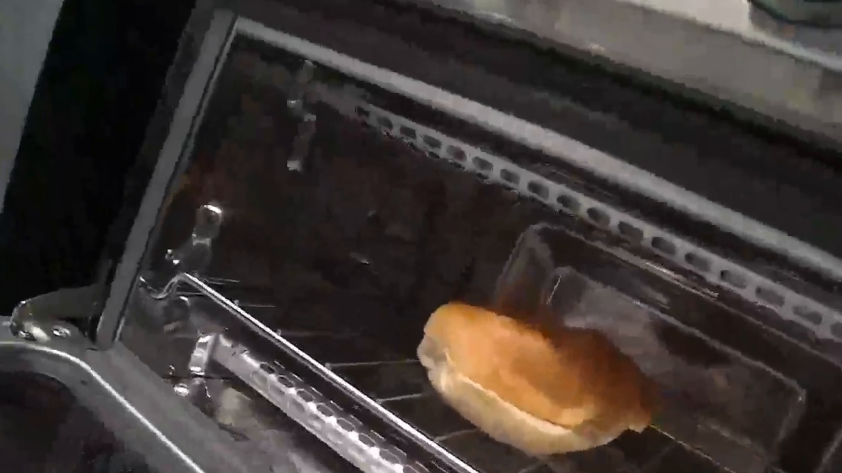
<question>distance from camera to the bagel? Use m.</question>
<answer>0.252</answer>
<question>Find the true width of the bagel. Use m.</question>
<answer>0.047</answer>
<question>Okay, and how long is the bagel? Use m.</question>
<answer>0.095</answer>
